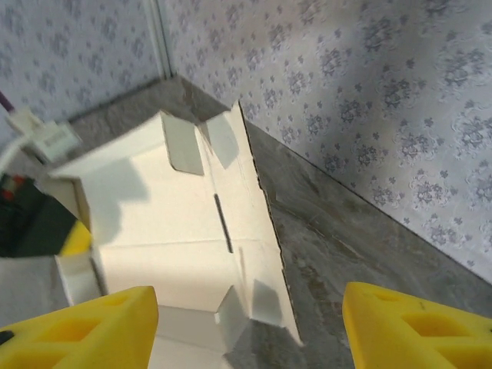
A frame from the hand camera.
If I wanted my jaws lined up with the cardboard @ (170, 200), how far would I slide sideways? Roughly is fine.
Answer:
0.06 m left
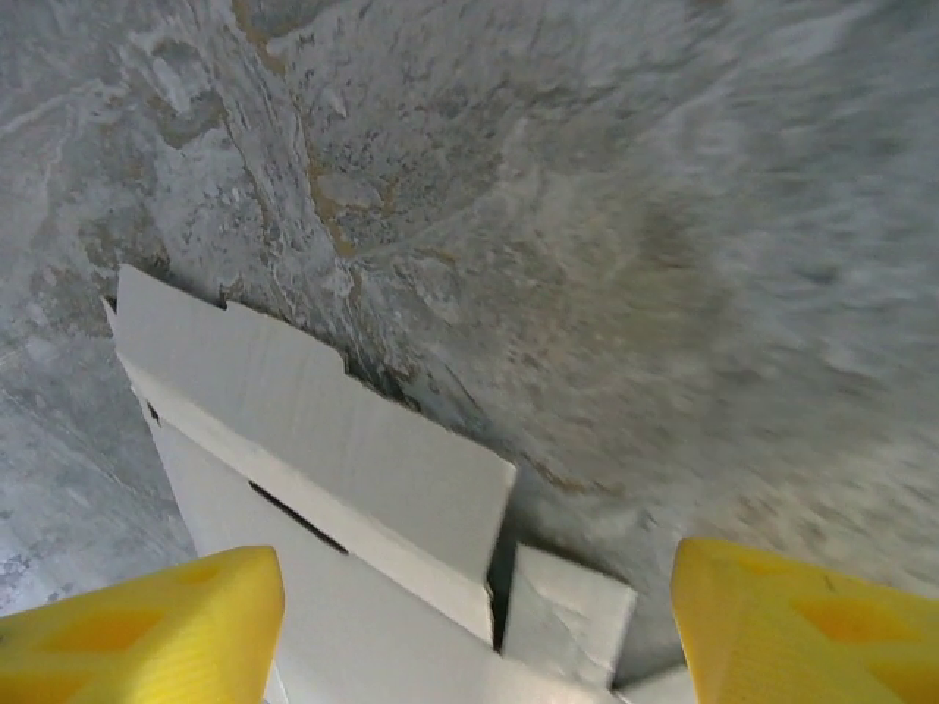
If I wanted my jaws lined up with the white cardboard @ (568, 612), how far would I slide sideways? Roughly is fine.
Answer:
0.02 m right
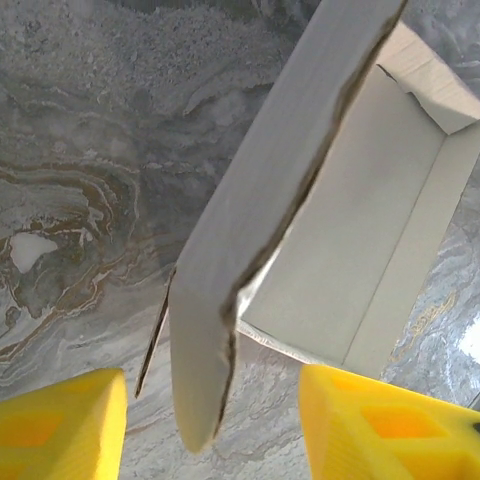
If I wanted my jaws lined up with the paper box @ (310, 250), how far would I slide sideways? Roughly is fine.
Answer:
0.06 m right
